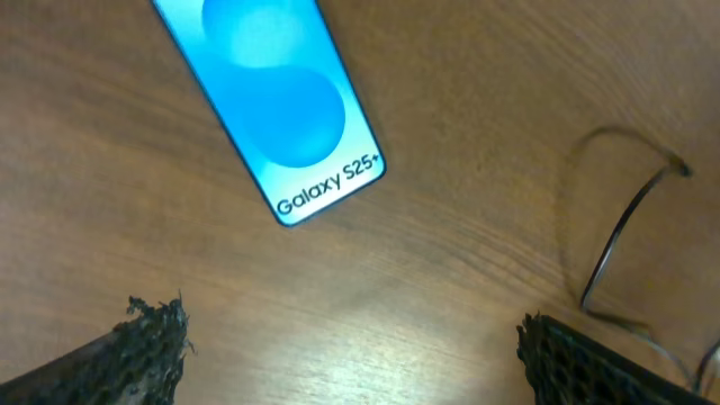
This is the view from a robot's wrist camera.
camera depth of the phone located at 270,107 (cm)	19.8
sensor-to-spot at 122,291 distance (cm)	19.9
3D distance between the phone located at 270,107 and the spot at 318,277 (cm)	11.0
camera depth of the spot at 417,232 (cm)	25.7
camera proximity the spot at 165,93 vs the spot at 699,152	spot at 165,93
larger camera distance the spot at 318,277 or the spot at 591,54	spot at 591,54
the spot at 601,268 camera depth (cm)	33.4
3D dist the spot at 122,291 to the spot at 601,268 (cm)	37.8
